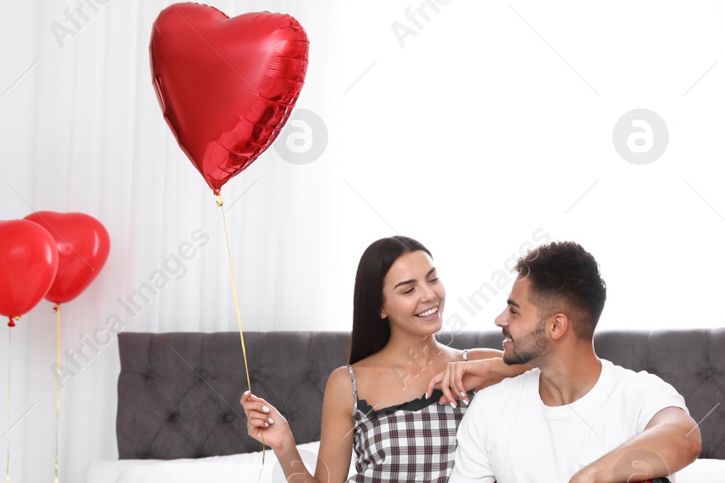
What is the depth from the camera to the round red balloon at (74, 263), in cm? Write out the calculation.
Edges: (58, 212), (58, 305)
Real size across the view ≈ 27.2 cm
Size in pixels = 305 - 212 = 93 px
Focal length ≈ 1120 px
Distance = focal length · real size / size in pixels = 1120 · 27.2 / 93 = 327.6 cm
